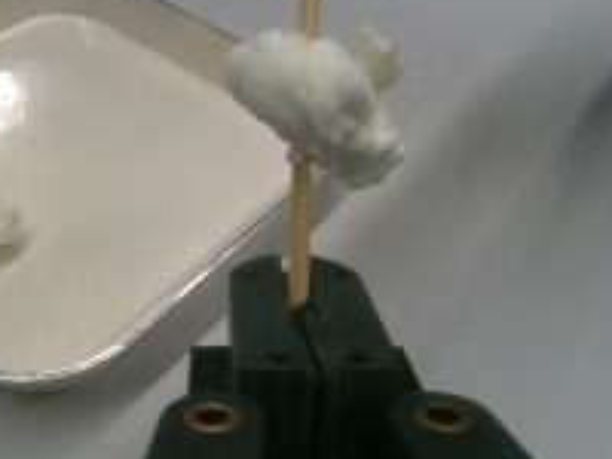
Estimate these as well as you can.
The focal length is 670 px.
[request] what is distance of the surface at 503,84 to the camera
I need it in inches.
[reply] 11.6
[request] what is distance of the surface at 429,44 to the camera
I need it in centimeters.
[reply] 30.6
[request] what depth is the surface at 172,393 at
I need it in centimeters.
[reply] 16.2
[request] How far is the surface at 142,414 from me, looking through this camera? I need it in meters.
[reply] 0.157
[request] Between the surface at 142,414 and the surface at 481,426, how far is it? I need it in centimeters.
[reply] 10.7
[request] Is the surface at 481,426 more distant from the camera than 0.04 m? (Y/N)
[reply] Y.
